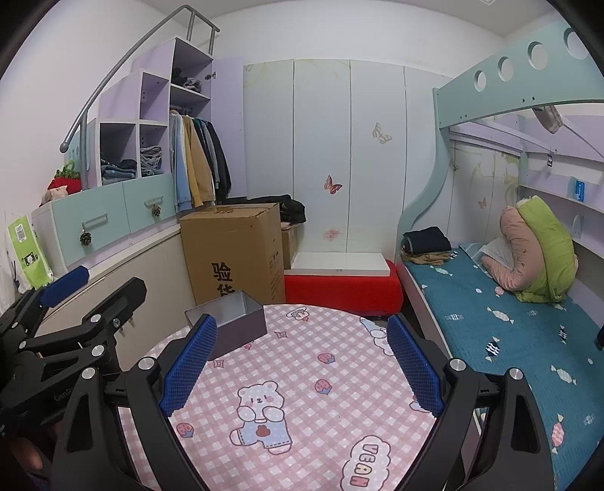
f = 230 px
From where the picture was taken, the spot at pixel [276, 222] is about 1.221 meters away.
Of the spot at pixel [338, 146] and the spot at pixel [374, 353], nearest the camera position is the spot at pixel [374, 353].
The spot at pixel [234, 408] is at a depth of 0.292 meters.
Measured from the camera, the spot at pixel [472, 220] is 1.496 meters away.
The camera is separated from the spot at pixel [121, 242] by 0.794 meters.
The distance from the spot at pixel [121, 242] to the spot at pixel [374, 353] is 1.036 meters.
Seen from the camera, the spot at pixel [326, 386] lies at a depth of 0.337 meters.
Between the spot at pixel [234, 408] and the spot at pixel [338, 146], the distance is 1.577 meters.
